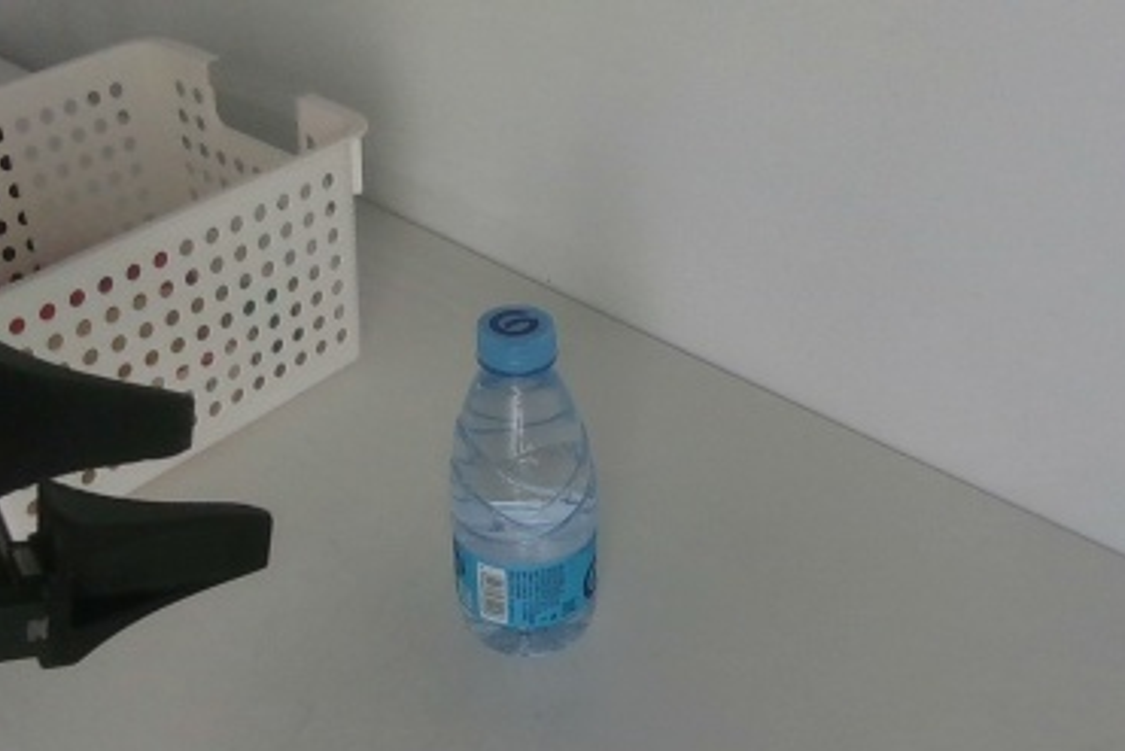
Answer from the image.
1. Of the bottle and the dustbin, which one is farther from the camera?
It's the dustbin.
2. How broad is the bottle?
2.5 inches wide.
